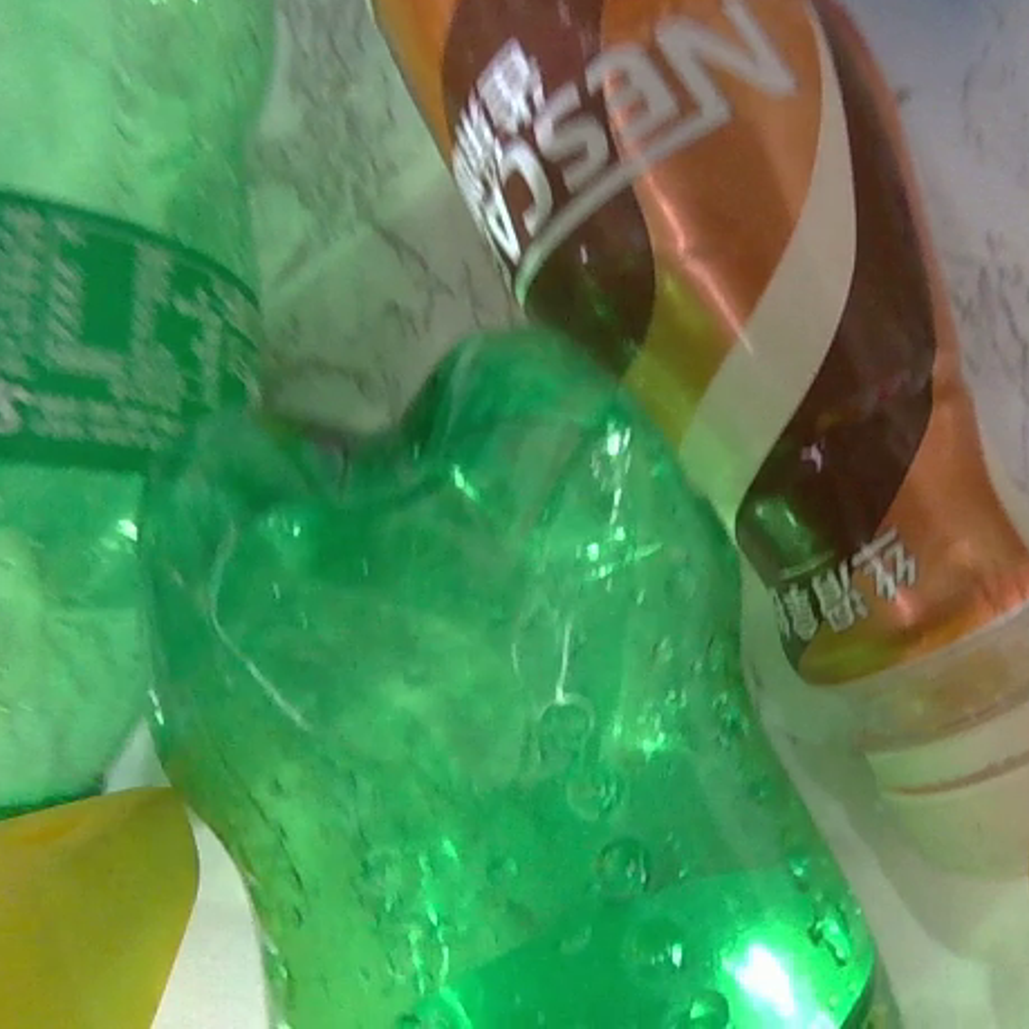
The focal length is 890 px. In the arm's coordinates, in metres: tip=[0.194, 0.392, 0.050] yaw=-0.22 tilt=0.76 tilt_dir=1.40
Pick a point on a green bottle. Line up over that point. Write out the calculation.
Green bottle: pixel (501, 718)
Spot straight below the gripper: (614, 838)
Gap right in the picture ~ -0.011 m
Gap up in the picture ~ 0.011 m
Picture right, in the arm's axes = (cos(yaw), sin(yaw)) = (cos(-0.22), sin(-0.22)) = (0.976, -0.218)
Picture up, in the arm's axes = (-sin(yaw), cos(yaw)) = (0.218, 0.976)
Move = gap right * picture right + gap up * picture up = -0.011 * (0.976, -0.218) + 0.011 * (0.218, 0.976) = (-0.008, 0.013) m
Goal = tip + move = (0.194, 0.392) + (-0.008, 0.013) = (0.186, 0.405) m
Length of the move = sqrt((-0.008)**2 + 0.013**2) = 0.015 m
Lined up before the move (within 0.02 m)? 0.015 < 0.02, so yes
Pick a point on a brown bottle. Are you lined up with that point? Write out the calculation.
Brown bottle: pixel (745, 335)
Spot straight below the gripper: (614, 838)
Gap right in the picture ~ 0.014 m
Gap up in the picture ~ 0.050 m
Picture right, in the arm's axes = (cos(yaw), sin(yaw)) = (cos(-0.22), sin(-0.22)) = (0.976, -0.218)
Picture up, in the arm's axes = (-sin(yaw), cos(yaw)) = (0.218, 0.976)
Move = gap right * picture right + gap up * picture up = 0.014 * (0.976, -0.218) + 0.050 * (0.218, 0.976) = (0.025, 0.046) m
Goal = tip + move = (0.194, 0.392) + (0.025, 0.046) = (0.219, 0.438) m
Length of the move = sqrt(0.025**2 + 0.046**2) = 0.052 m
Lined up (within 0.02 m)? 0.052 >= 0.02, so no
